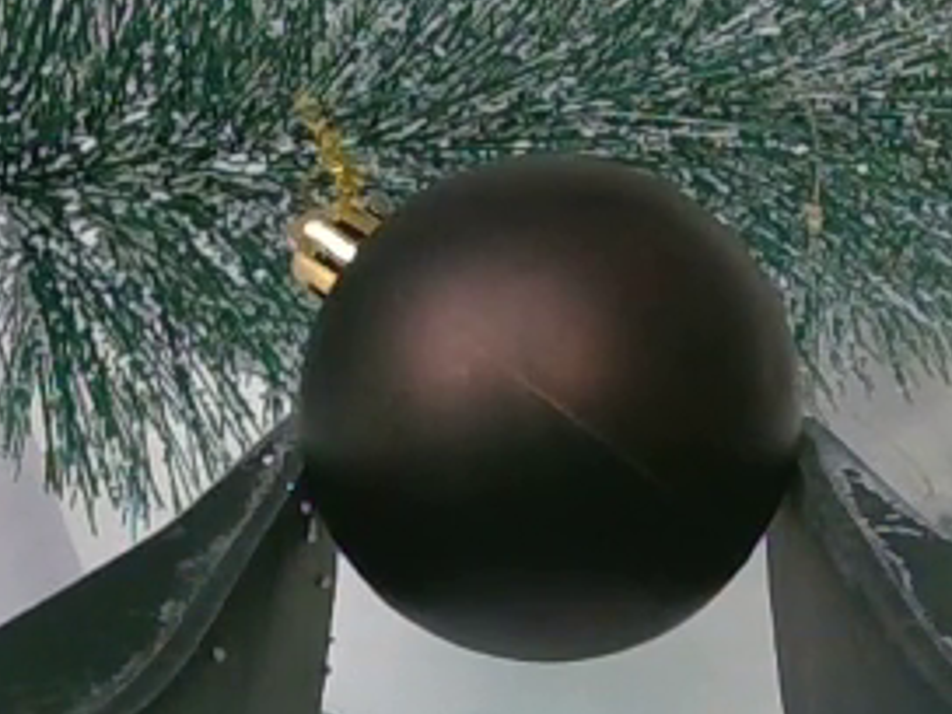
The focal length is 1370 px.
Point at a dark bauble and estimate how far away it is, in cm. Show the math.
Location: (547, 376)
Edges: (410, 618), (688, 202)
Size in the image = sqrt((688 - 410)^2 + (618 - 202)^2) = 500 px
Physical size: about 4.7 cm
Depth = focal length * physical size / size in the image = 1370 * 4.7 / 500 = 12.9 cm
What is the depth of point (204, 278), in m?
0.19
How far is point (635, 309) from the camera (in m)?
0.12
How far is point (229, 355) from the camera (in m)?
0.20
